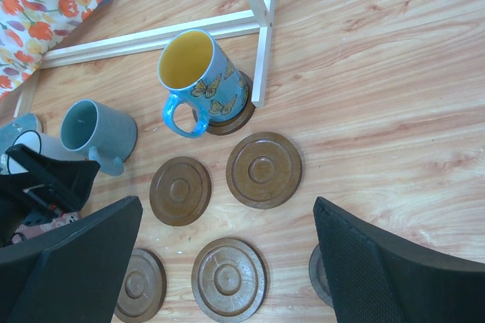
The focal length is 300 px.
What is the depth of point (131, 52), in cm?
59.2
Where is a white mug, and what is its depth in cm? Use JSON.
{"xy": [38, 141], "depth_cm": 50.1}
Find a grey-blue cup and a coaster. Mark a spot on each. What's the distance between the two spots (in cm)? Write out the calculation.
Grey-blue cup: pixel (99, 129), depth ≈ 46.9 cm
Coaster: pixel (229, 277), depth ≈ 40.2 cm
Gap in the image plane ≈ 29.5 cm
Depth gap = 46.9 - 40.2 = 6.7 cm
Straight-line distance = sqrt(gap in the image plane^2 + depth gap^2) = sqrt(29.5^2 + 6.7^2) = 30.3 cm
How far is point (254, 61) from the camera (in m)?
0.474
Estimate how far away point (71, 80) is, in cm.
66.0
